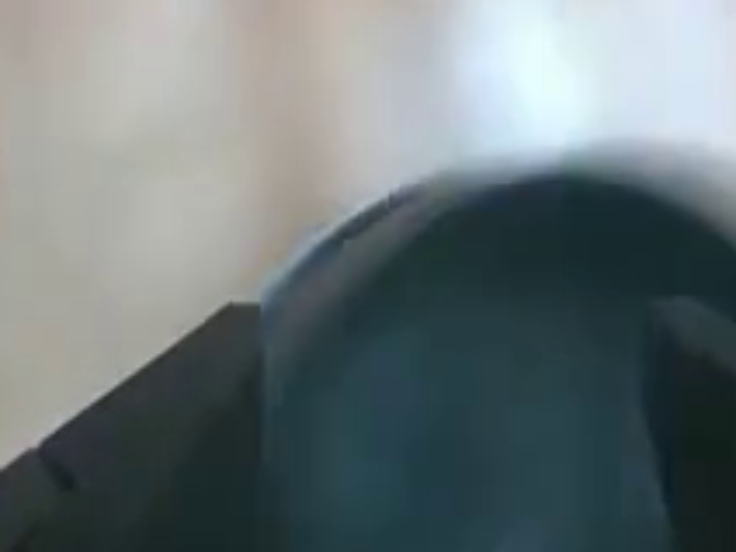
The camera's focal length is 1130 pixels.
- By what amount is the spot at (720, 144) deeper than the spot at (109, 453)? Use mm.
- 305 mm, approximately.
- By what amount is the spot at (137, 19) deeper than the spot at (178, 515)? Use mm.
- 283 mm, approximately.
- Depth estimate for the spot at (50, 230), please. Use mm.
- The depth is 357 mm.
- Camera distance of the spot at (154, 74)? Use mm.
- Close to 358 mm.
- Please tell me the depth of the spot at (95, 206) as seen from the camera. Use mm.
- It's roughly 358 mm from the lens.
